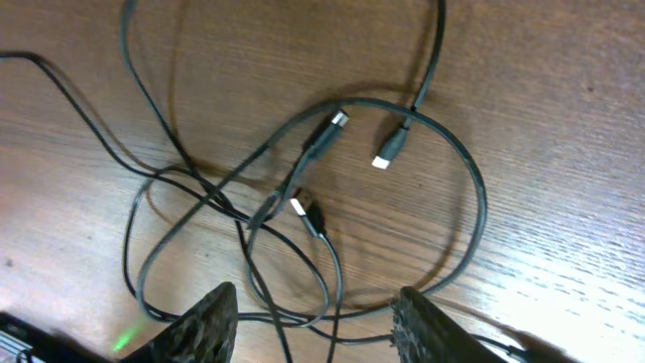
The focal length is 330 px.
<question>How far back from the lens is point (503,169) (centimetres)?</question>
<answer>Around 16.2 cm.</answer>
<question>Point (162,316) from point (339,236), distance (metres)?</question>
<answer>Close to 0.231 m.</answer>
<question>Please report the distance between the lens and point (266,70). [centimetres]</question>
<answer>I'd say 18.3 cm.</answer>
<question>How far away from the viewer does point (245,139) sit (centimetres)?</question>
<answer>It's 20.8 cm away.</answer>
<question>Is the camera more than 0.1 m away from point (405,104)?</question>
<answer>yes</answer>
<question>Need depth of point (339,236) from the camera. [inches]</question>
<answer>I'd estimate 8.4 in.</answer>
